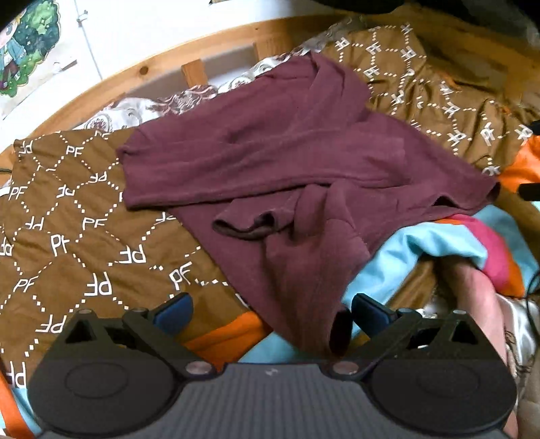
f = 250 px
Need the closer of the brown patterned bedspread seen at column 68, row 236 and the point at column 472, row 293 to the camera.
the point at column 472, row 293
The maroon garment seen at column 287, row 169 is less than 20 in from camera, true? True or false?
true
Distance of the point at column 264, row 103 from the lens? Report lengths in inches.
15.1 in
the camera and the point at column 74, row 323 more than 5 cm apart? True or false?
true
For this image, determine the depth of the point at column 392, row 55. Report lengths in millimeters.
366 mm
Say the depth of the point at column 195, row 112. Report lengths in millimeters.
404 mm
